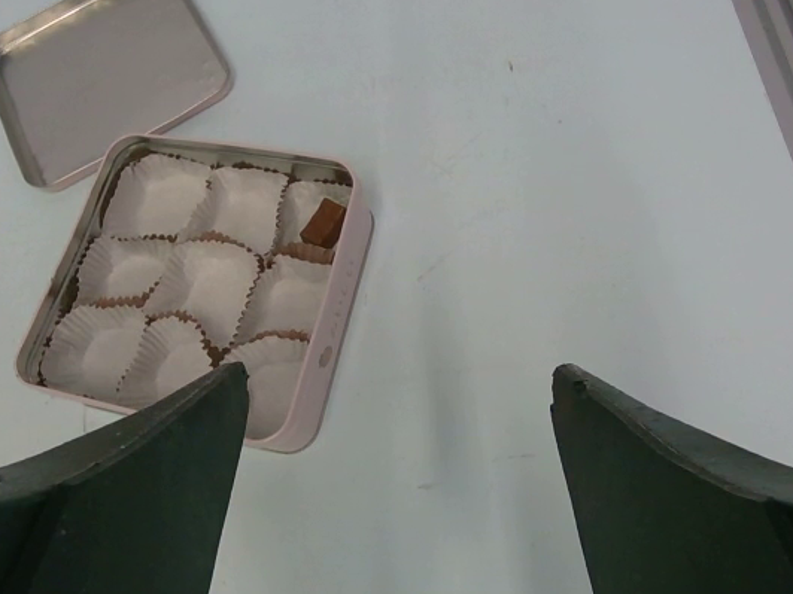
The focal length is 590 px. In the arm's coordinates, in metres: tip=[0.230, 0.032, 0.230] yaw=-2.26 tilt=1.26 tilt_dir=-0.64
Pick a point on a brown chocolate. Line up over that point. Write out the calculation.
Brown chocolate: pixel (324, 230)
Spot straight below the gripper: (454, 467)
Error right in the picture ≈ -0.077 m
Error up in the picture ≈ 0.149 m
Picture right, in the arm's axes = (cos(yaw), sin(yaw)) = (cos(-2.26), sin(-2.26)) = (-0.636, -0.772)
Picture up, in the arm's axes = (-sin(yaw), cos(yaw)) = (0.772, -0.636)
Move = error right · picture right + error up · picture up = -0.077 · (-0.636, -0.772) + 0.149 · (0.772, -0.636) = (0.164, -0.035) m
Target = tip + move = (0.230, 0.032) + (0.164, -0.035) = (0.394, -0.003) m
Distance to move = √(0.164² + (-0.035)²) = 0.168 m
Lined up already (within 0.02 m)? 0.168 ≥ 0.02, so no
